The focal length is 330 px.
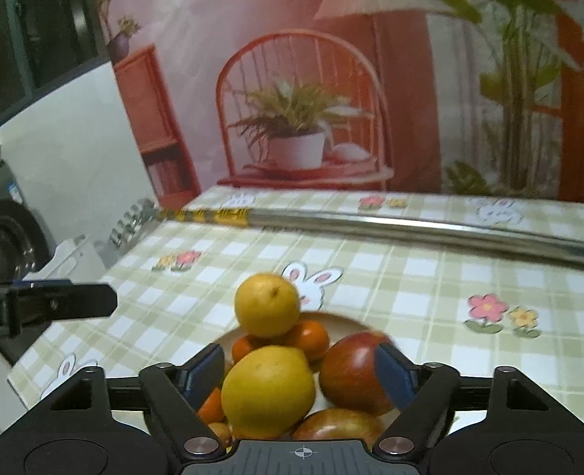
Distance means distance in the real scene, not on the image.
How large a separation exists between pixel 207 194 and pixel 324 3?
0.495 m

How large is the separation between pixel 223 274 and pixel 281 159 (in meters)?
0.449

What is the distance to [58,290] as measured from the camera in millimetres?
131

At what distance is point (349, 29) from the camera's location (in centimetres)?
57.9

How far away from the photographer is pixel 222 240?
519mm

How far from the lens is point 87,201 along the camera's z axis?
1.310 metres

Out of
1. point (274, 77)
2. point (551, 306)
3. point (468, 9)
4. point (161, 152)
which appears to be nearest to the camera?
point (551, 306)

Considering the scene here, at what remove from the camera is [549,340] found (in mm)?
224

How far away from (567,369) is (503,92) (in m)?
0.556

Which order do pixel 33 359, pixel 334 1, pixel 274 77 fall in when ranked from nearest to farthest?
pixel 33 359, pixel 334 1, pixel 274 77

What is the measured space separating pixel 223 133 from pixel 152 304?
544 millimetres

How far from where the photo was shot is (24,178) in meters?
1.170

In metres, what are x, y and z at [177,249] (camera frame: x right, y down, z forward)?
(-0.187, 0.018, 0.524)

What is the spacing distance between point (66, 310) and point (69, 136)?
1441 mm

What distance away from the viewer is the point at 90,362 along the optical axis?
13.05 inches

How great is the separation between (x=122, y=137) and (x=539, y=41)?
4.729ft

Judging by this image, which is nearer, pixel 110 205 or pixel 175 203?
pixel 175 203

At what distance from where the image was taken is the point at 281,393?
184 millimetres

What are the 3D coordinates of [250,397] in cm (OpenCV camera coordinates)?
(-2.6, 9.6, 18.4)

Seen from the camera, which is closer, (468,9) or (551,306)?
(551,306)

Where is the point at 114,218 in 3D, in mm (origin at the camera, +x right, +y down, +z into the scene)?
(-809, -103, 1365)

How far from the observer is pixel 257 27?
0.634 meters

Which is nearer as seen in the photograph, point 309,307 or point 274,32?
point 309,307
